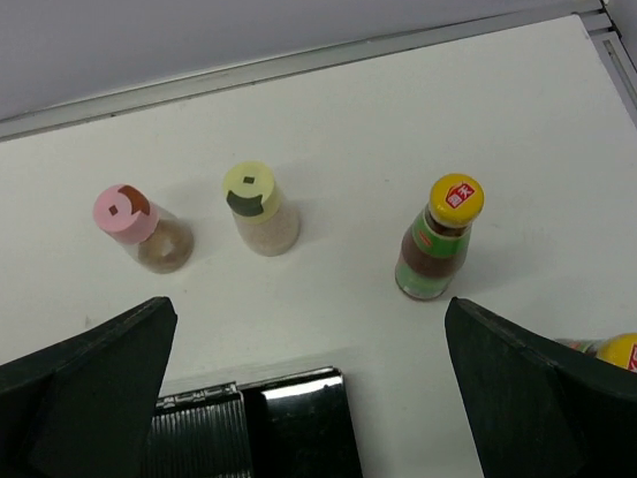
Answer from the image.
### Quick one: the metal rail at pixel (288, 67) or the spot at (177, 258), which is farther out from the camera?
the metal rail at pixel (288, 67)

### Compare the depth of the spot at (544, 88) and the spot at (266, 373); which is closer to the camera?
the spot at (266, 373)

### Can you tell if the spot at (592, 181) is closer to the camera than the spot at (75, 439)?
no

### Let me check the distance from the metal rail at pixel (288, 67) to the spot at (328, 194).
approx. 18.6 centimetres

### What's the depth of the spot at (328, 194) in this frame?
approx. 50.1 centimetres

